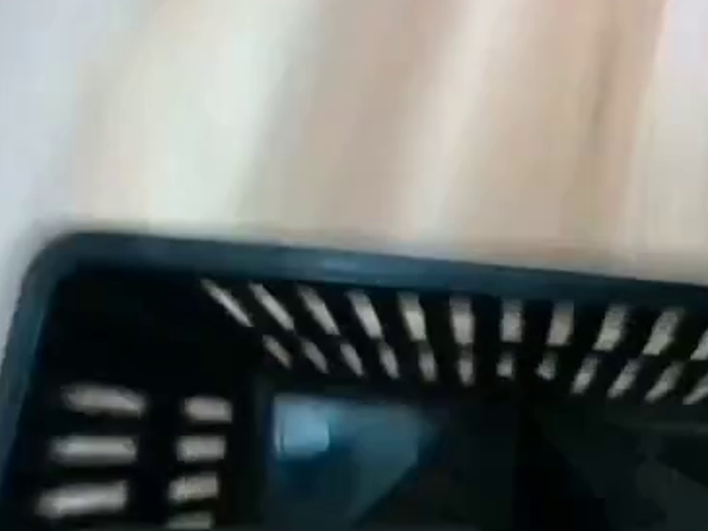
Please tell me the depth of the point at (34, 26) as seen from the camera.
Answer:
around 16.9 centimeters
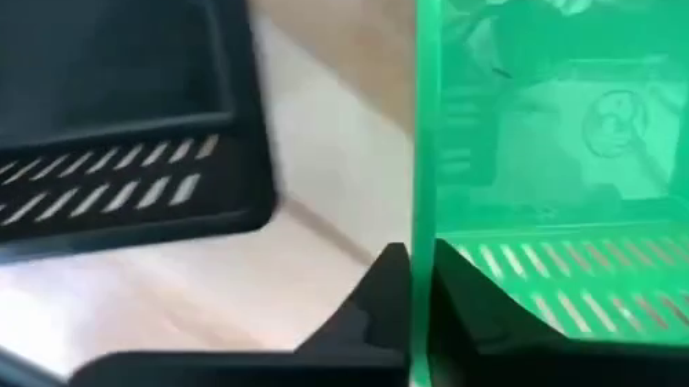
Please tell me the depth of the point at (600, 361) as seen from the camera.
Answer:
around 3.4 centimeters
